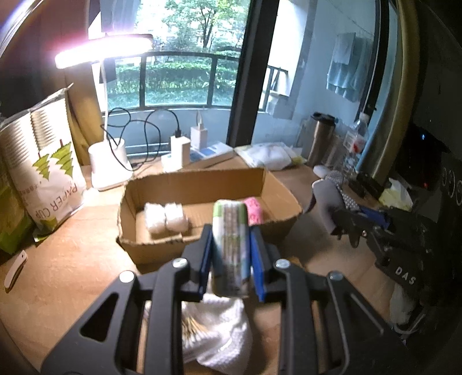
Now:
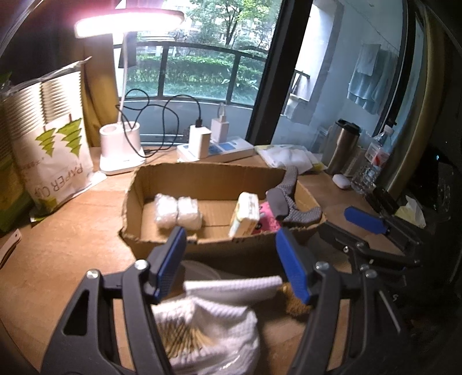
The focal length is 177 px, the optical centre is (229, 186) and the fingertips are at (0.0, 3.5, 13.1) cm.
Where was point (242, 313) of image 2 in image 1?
[229, 299]
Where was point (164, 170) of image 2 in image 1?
[150, 182]
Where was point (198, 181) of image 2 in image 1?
[182, 188]
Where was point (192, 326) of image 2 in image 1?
[186, 314]
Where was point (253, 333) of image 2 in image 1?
[241, 317]
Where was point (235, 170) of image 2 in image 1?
[215, 174]
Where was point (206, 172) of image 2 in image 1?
[189, 180]
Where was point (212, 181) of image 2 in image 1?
[195, 186]
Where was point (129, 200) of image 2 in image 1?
[122, 211]
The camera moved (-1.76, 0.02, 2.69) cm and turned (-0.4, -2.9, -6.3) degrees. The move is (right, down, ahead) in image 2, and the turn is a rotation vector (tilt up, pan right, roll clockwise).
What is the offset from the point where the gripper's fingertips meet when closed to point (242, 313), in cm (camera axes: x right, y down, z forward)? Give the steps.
In image 1: (229, 299)
Lens distortion: too large to triangulate
Depth by eye ≈ 13.6 cm
Right of the camera ≈ 1.2 cm
Down from the camera ≈ 12.1 cm
Offset = (right, down, depth) − fingertips = (1.2, 12.1, 13.6) − (0.0, 3.5, 13.1) = (1.2, 8.6, 0.5) cm
Is that point where the fingertips would close? no
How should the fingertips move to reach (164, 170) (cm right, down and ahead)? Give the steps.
In image 1: (150, 182)
Lens distortion: small
Corrected for the turn = (150, 182) rotated by (0.4, 2.9, 6.3) degrees = (161, 173)
Parallax in x = 161 − 164 = -3 px, too small to triangulate
Depth by eye ≈ 25.1 cm
Right of the camera ≈ -9.7 cm
Down from the camera ≈ -2.4 cm
Offset = (right, down, depth) − fingertips = (-9.7, -2.4, 25.1) − (0.0, 3.5, 13.1) = (-9.7, -5.9, 12.0) cm
Is that point where the fingertips would close? no
